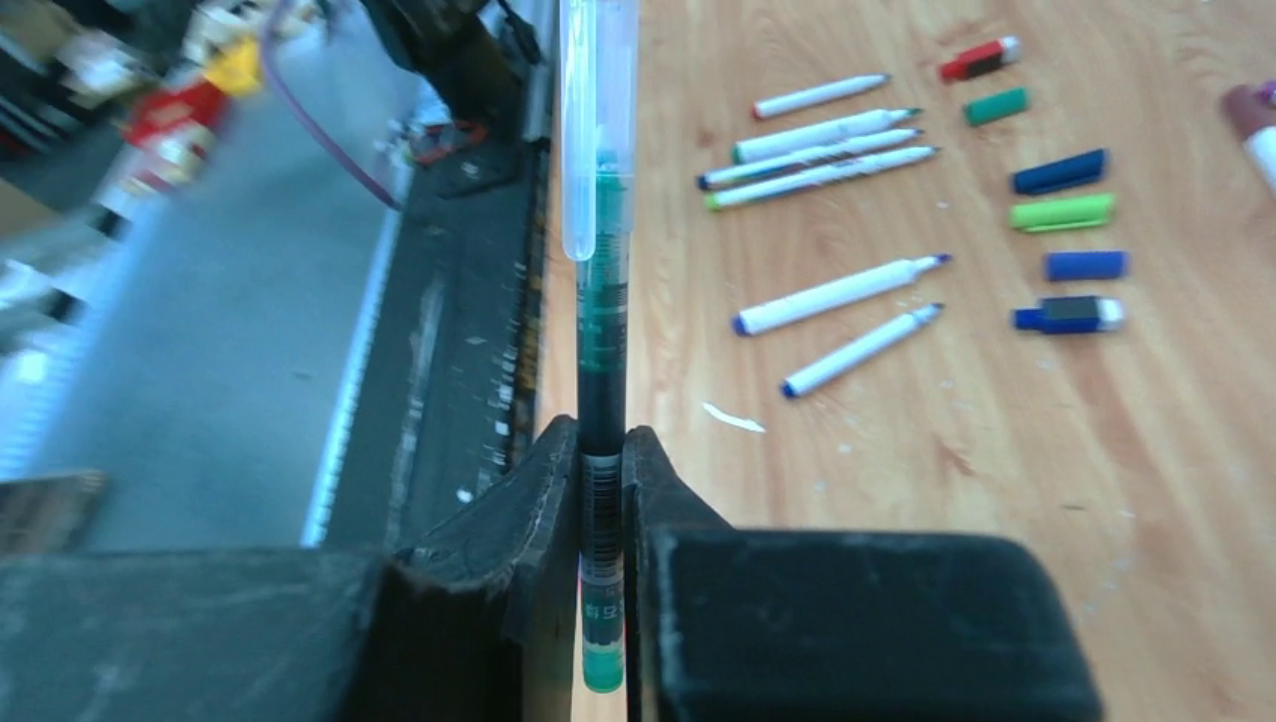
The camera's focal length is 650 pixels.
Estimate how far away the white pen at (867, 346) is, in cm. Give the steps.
Actual size ≈ 8.7 cm
Endpoints: (783, 393), (942, 305)
Size in the image = √((942 - 783)² + (393 - 305)²) = 182 px
Distance from the camera = focal length · actual size / size in the image = 650 · 8.7 / 182 = 31.1 cm
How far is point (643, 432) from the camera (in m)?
0.134
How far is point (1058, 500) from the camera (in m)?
0.255
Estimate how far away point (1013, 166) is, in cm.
33.9
